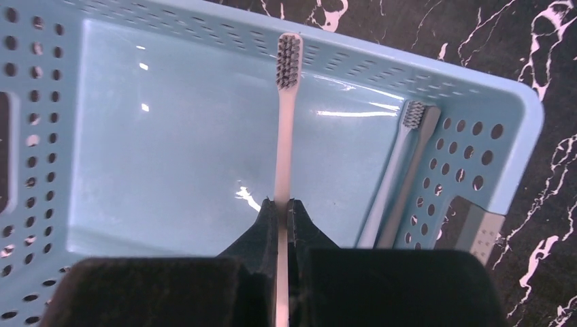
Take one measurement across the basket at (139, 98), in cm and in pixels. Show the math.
Physical size ≈ 29.8 cm
Opposite edges: (7, 162), (526, 162)
Apparent size = 526 − 7 = 519 px
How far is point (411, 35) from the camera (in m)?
0.213
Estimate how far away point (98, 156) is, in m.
0.231
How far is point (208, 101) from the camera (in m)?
0.221
